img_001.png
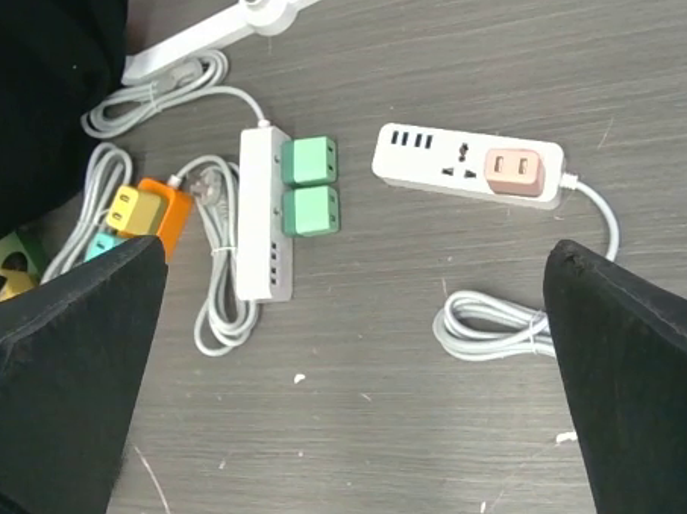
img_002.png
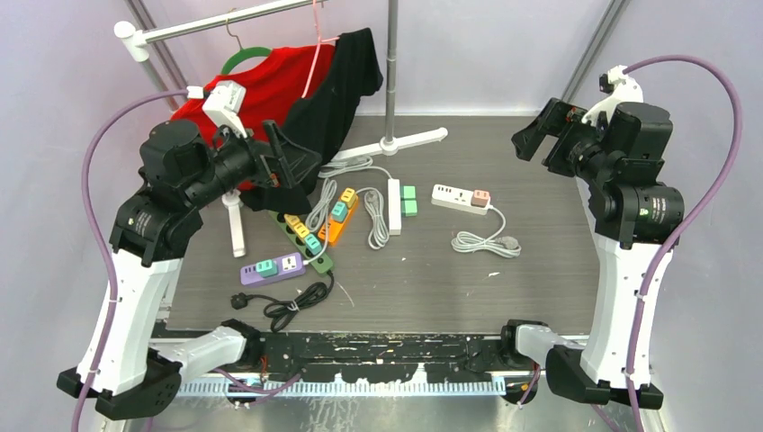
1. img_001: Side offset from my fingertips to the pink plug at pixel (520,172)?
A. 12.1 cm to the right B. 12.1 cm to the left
A
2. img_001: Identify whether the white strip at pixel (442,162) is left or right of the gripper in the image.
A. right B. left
A
